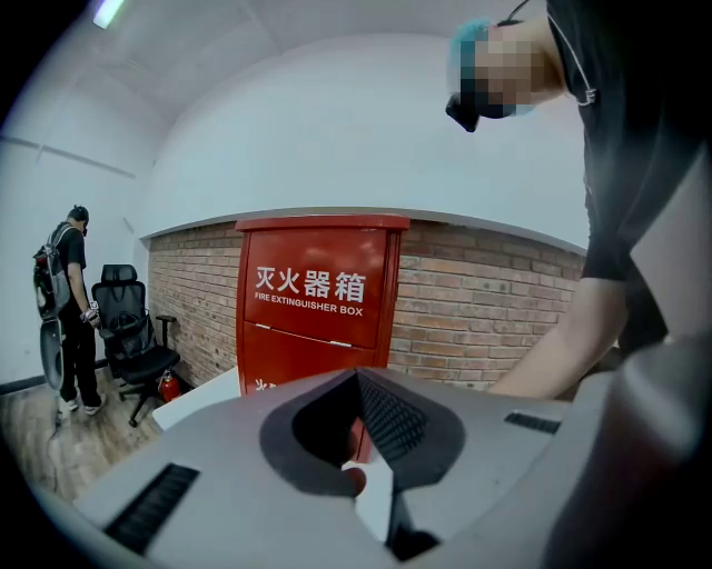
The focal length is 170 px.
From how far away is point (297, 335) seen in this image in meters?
0.296

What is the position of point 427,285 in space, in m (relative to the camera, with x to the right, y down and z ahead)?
(0.299, 0.002, 0.659)

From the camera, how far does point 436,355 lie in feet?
2.140

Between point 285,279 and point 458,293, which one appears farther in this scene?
point 458,293

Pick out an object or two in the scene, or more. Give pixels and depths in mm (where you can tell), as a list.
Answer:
- brick wall (478, 311): 617 mm
- small red extinguisher (169, 386)

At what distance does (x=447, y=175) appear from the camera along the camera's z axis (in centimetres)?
50.3

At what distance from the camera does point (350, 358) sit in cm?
27.4

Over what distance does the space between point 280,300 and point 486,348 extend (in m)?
0.825

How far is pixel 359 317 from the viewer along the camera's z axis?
0.269 m

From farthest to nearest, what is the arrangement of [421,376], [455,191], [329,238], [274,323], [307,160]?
[421,376] → [307,160] → [455,191] → [274,323] → [329,238]

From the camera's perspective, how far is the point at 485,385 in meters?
0.603

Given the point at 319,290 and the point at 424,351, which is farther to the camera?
the point at 424,351

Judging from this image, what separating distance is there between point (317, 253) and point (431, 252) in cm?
53.8

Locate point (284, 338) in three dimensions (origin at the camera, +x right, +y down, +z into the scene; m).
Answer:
(-0.136, 0.104, 0.301)

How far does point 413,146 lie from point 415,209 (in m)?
0.276

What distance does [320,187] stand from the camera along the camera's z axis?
23.43 inches

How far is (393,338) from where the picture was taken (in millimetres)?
687

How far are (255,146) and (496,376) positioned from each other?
1666 mm
